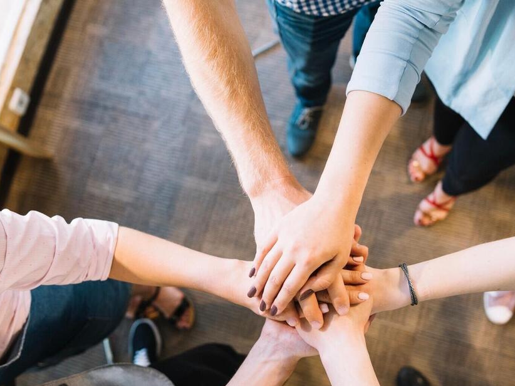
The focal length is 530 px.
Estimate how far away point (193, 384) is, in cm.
120.6
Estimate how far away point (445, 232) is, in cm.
167.0
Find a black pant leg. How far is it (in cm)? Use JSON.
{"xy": [509, 143], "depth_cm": 120.0}
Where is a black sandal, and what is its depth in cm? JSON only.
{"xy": [158, 314], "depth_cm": 170.3}
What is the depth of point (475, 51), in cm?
100.8
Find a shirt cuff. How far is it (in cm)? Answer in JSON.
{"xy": [384, 78], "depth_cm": 92.1}
